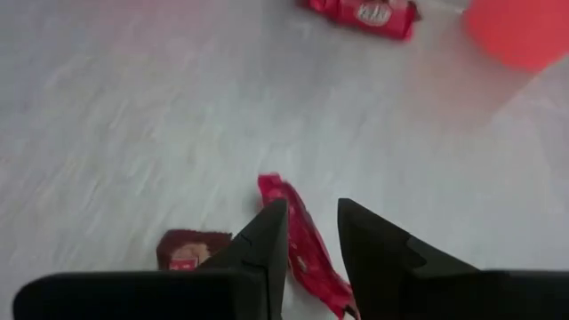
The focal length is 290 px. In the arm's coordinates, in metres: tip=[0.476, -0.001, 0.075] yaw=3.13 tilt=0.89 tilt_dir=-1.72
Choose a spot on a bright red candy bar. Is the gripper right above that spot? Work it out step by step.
Bright red candy bar: pixel (384, 17)
Going straight down, the gripper lands at: (281, 252)
Gap right in the image ≈ 0.094 m
Gap up in the image ≈ 0.219 m
Image right, in the arm's axes = (cos(yaw), sin(yaw)) = (cos(3.13), sin(3.13)) = (-1.000, 0.012)
Image up, in the arm's axes = (-sin(yaw), cos(yaw)) = (-0.012, -1.000)
Move = gap right · image right + gap up · image up = 0.094 · (-1.000, 0.012) + 0.219 · (-0.012, -1.000) = (-0.097, -0.218) m
Target = tip + move = (0.476, -0.001) + (-0.097, -0.218) = (0.379, -0.219) m
Length of the move = √((-0.097)² + (-0.218)²) = 0.239 m
Lined up (within 0.02 m)? 0.239 ≥ 0.02, so no
